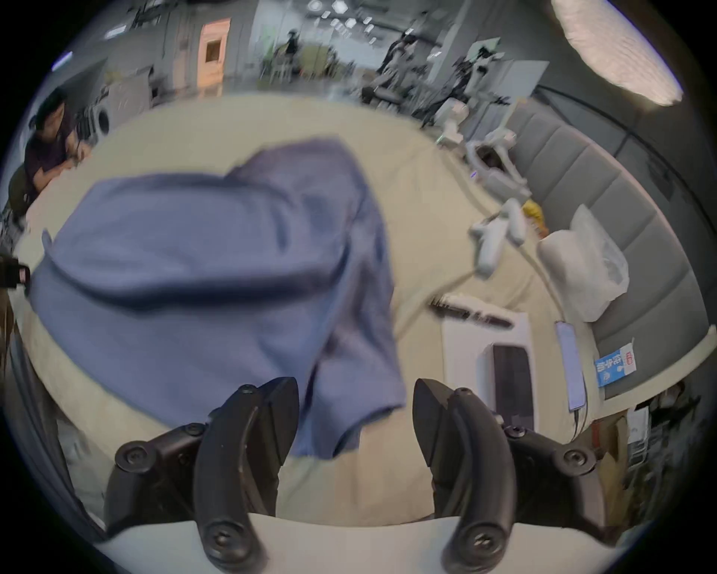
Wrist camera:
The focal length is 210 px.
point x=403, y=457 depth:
14.2 cm
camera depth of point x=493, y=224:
31.3 cm
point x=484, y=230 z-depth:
31.4 cm
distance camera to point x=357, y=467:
13.1 cm
